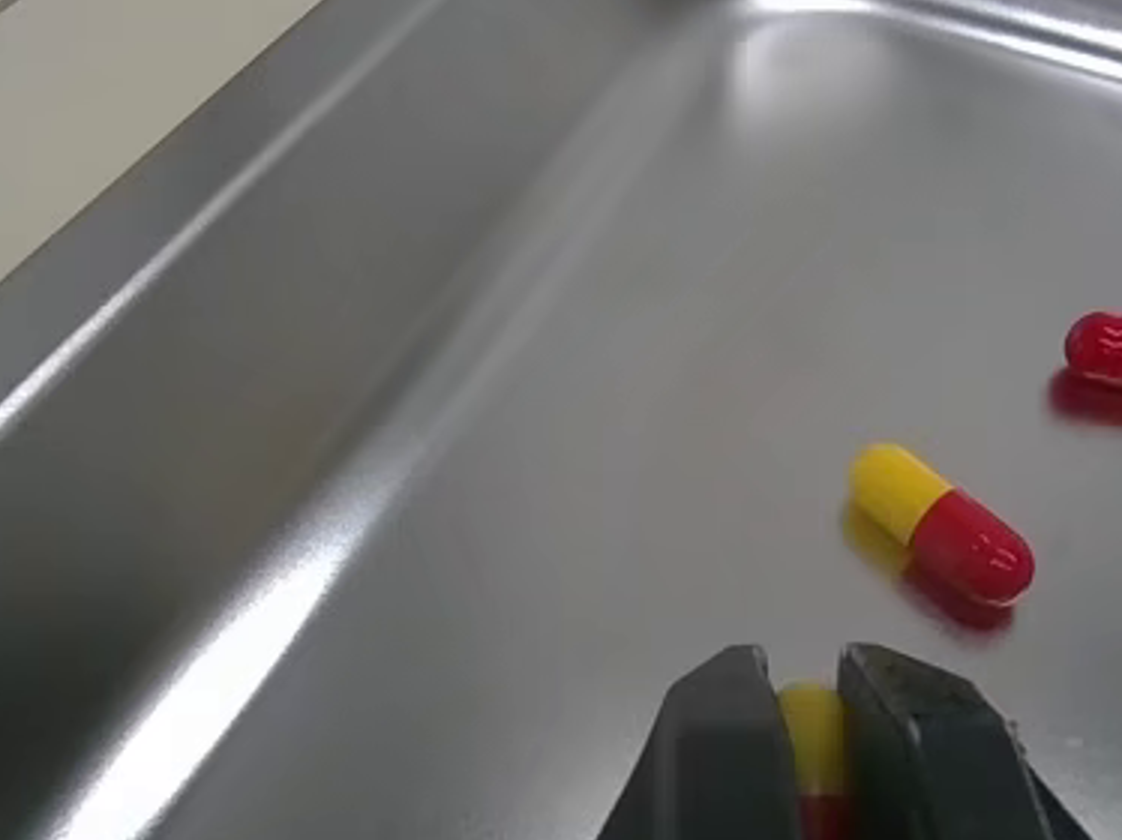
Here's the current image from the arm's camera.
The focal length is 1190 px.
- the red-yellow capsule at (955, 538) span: 0.02m
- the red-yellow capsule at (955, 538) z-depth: 0.11m
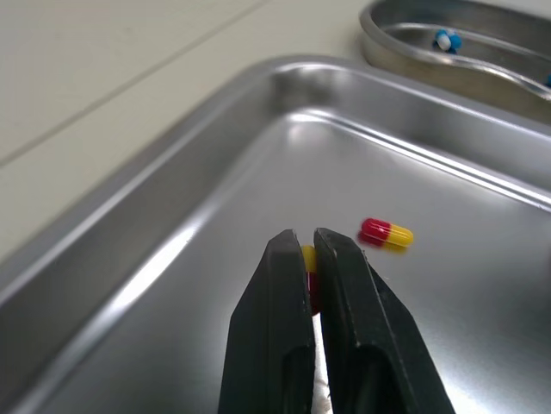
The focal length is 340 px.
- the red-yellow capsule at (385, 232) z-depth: 0.13m
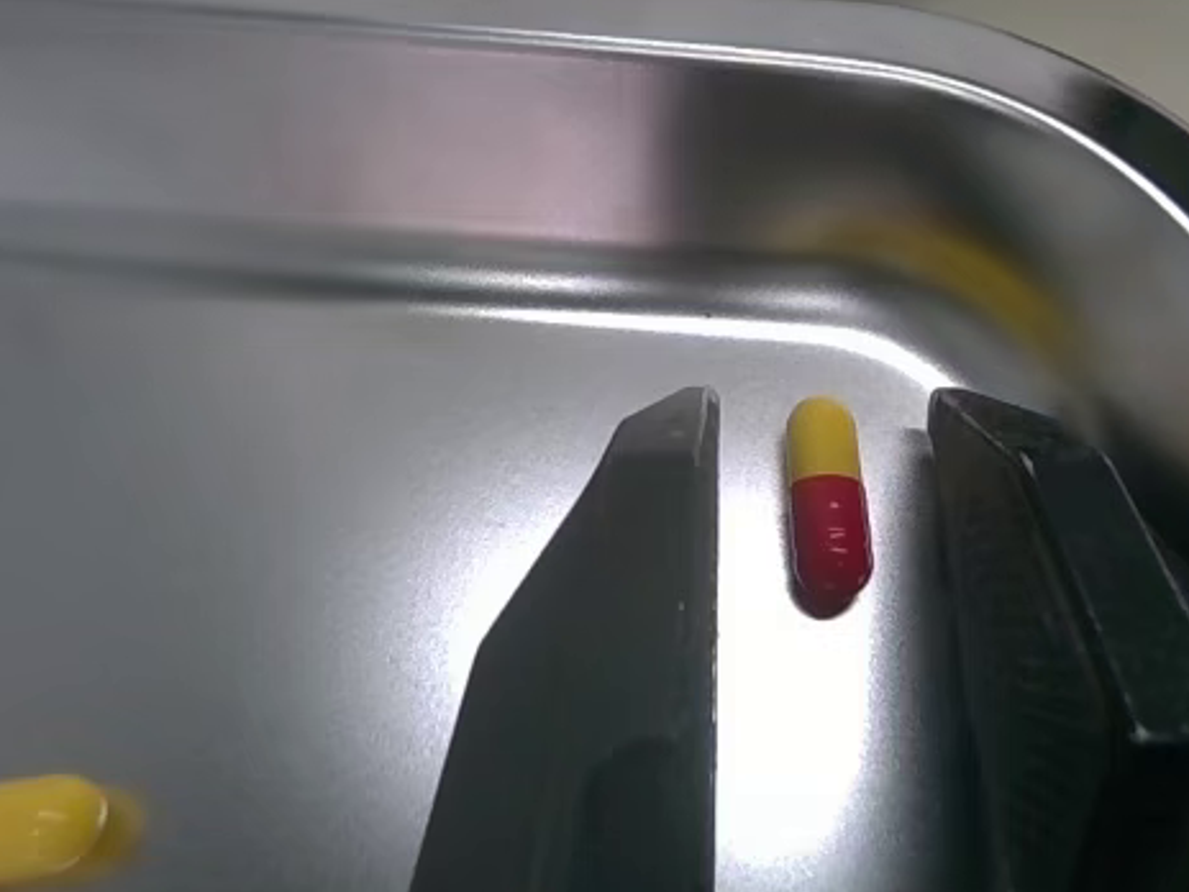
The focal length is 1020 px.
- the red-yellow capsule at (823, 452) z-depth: 0.10m
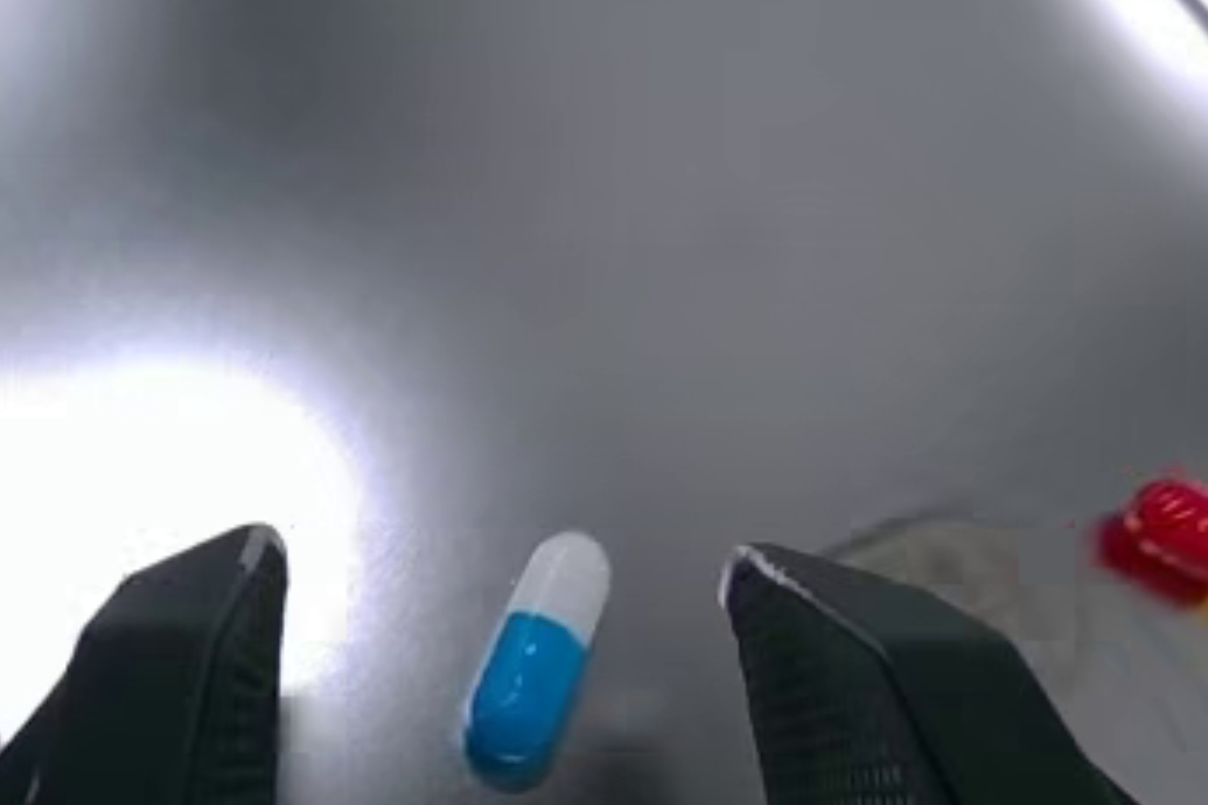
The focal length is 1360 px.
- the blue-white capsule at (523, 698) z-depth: 0.12m
